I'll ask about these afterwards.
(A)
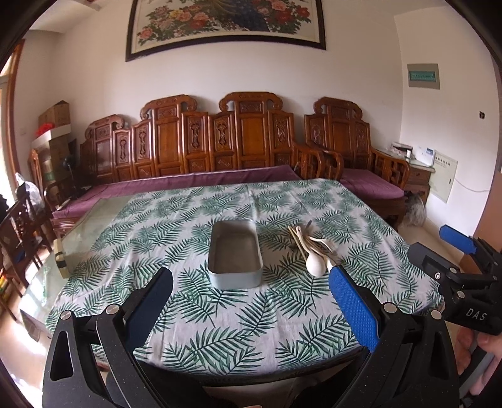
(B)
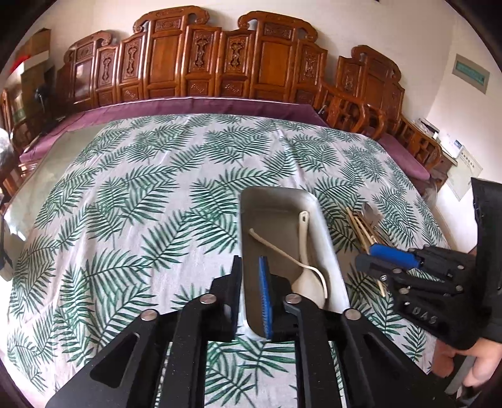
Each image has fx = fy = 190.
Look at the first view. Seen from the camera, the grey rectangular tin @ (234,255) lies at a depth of 0.509 m.
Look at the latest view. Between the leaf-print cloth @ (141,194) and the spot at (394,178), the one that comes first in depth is the leaf-print cloth @ (141,194).
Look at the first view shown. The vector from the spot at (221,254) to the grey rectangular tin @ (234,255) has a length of 0.036 m.
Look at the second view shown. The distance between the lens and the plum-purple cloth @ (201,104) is 0.909 m.
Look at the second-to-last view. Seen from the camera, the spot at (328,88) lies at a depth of 1.383 m.
